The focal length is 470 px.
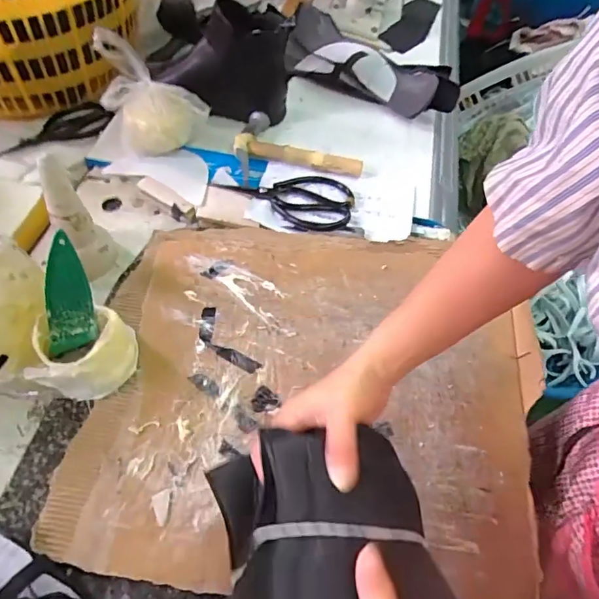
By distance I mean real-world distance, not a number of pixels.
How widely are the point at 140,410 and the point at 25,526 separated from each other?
0.401 ft

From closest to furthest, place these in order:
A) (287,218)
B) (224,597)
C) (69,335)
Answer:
(224,597), (69,335), (287,218)

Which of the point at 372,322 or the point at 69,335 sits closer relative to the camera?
the point at 69,335

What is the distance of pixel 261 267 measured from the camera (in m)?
0.54

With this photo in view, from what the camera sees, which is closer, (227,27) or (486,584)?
(486,584)

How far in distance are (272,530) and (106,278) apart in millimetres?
374

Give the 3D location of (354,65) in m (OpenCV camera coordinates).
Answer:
(0.087, -0.372, 0.750)

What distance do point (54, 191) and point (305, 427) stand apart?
13.67 inches

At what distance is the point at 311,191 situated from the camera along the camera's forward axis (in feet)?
2.08

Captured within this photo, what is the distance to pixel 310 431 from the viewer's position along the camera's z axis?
344 mm

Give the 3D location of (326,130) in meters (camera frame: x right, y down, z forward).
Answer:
(0.043, -0.270, 0.753)

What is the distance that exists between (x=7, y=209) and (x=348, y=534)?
0.56m

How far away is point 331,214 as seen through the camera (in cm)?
61.7

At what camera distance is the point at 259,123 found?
71.6 cm

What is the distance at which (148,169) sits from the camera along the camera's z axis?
2.082ft

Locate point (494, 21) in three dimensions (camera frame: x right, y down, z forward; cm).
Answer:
(79.7, -113.6, 192.6)

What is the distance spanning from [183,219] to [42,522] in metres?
0.37

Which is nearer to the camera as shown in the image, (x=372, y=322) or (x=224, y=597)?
(x=224, y=597)

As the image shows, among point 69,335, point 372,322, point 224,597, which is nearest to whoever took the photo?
point 224,597

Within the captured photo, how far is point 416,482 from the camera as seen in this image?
417 mm

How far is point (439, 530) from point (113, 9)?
816 mm

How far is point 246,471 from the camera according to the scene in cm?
35.5

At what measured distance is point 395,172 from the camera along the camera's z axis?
0.76 meters
